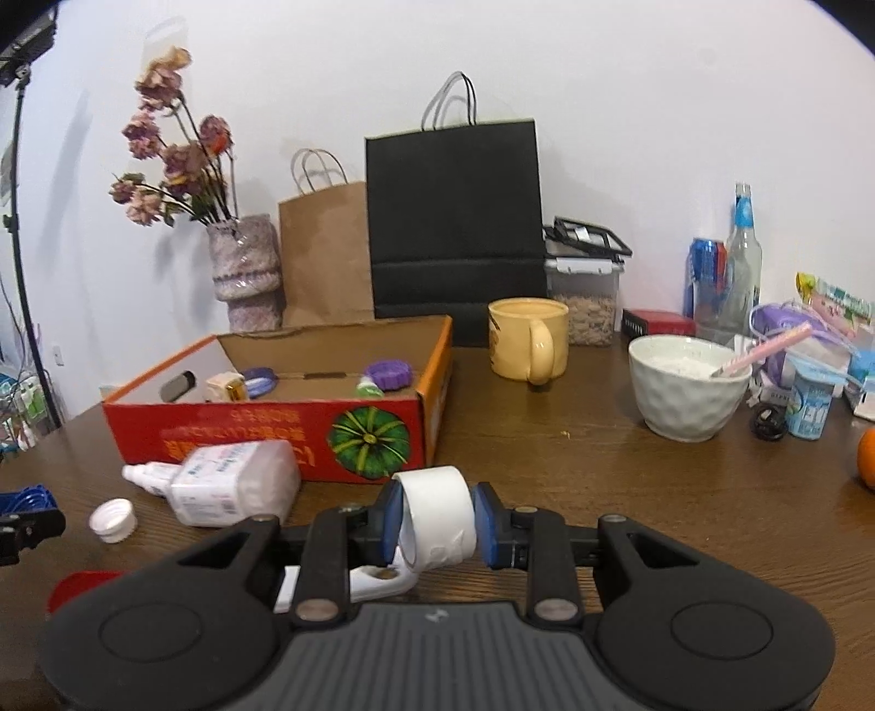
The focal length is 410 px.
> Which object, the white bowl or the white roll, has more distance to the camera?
The white bowl
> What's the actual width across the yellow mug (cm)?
About 8.9cm
